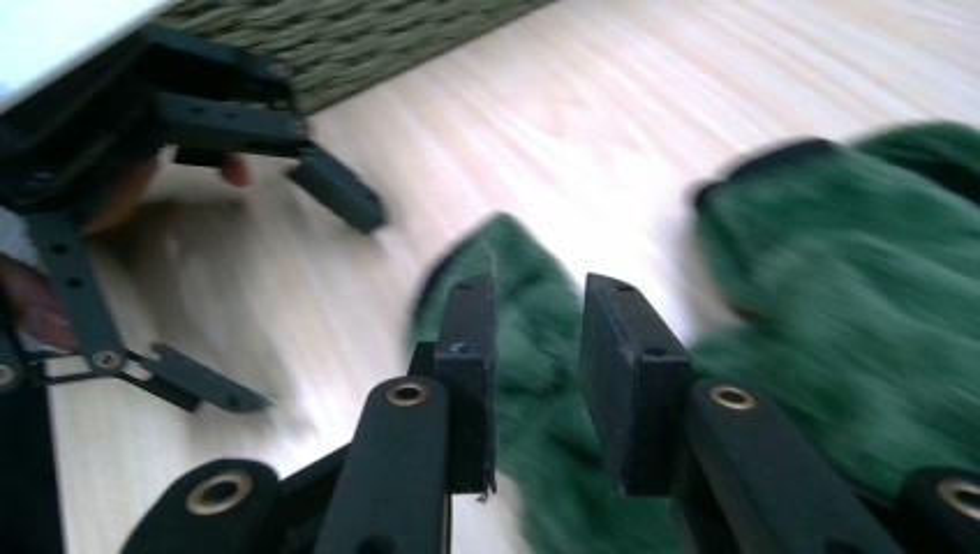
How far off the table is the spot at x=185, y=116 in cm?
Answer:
7.0
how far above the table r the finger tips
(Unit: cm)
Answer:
7.0
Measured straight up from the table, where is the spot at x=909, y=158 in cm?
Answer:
2.1
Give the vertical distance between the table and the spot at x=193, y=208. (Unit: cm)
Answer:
0.0
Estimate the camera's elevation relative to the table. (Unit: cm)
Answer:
17.0
